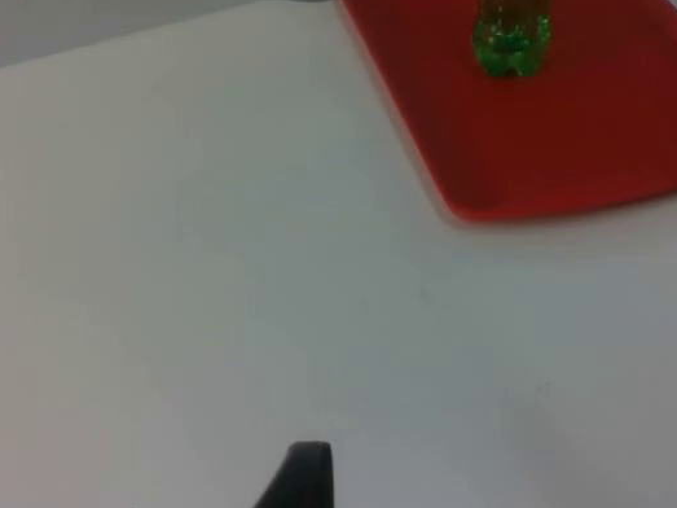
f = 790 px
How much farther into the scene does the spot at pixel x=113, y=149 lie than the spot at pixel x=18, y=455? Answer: Roughly 17.7 cm.
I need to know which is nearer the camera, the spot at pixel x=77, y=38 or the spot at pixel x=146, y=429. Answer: The spot at pixel x=146, y=429 is closer to the camera.
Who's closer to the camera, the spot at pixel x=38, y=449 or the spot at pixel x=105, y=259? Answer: That would be the spot at pixel x=38, y=449.
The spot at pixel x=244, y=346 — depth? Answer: It's 49.2 cm away.
